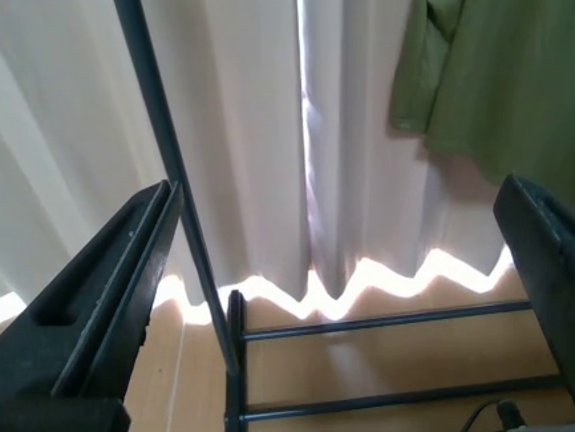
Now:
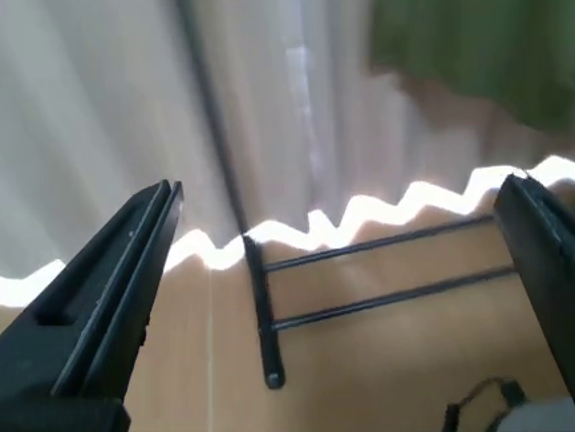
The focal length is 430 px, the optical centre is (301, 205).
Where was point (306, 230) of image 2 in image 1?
[301, 293]
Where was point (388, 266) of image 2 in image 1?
[388, 353]
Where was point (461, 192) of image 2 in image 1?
[488, 273]
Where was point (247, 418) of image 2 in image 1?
out of view
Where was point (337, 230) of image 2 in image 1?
[337, 301]
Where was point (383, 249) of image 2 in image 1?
[386, 328]
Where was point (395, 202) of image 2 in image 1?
[405, 274]
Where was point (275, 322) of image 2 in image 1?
[247, 411]
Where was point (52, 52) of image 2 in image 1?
[1, 79]
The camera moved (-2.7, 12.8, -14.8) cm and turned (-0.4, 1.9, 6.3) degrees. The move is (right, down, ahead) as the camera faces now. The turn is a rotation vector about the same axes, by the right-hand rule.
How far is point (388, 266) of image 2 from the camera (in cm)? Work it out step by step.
In image 1: (388, 353)
Lens distortion: small
With the camera's turn undone = (388, 353) rotated by (0.4, -1.9, -6.3) degrees = (388, 339)
Parallax in y = 339 − 266 = 73 px
Pixels from centre = 339 − 205 = 134 px
Depth = (focal length × move down − pixels from centre × move ahead) ÷ parallax = (430 × 12.8 − 134 × (-14.8)) ÷ 73 = (5504 − (-1983.2)) ÷ 73 = 7487.2 ÷ 73 = 102.6 cm
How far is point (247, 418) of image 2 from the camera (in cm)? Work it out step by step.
In image 1: out of view, so can't triangulate
Depth by eye ≈ 80.6 cm
